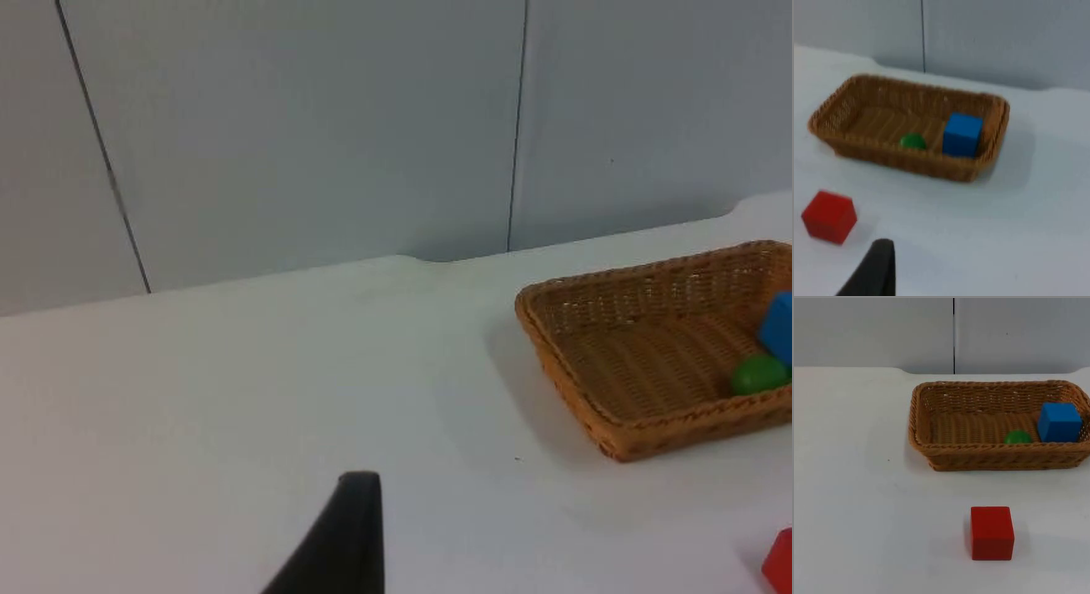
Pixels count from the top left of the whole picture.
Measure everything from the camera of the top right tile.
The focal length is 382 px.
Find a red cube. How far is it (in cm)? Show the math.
Location: (829, 215)
Opposite edges: (805, 209), (854, 224)
Size in pixels = sqrt((854 - 805)^2 + (224 - 209)^2) = 51 px
Physical size ≈ 6.9 cm
Depth = focal length * physical size / size in pixels = 382 * 6.9 / 51 = 51.7 cm
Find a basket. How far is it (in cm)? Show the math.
Location: (899, 156)
Opposite edges: (814, 112), (1002, 142)
Size in pixels = sqrt((1002 - 814)^2 + (142 - 112)^2) = 190 px
Physical size ≈ 29.8 cm
Depth = focal length * physical size / size in pixels = 382 * 29.8 / 190 = 59.9 cm
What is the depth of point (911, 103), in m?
0.683
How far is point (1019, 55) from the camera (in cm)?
74.6
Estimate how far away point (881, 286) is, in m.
0.087
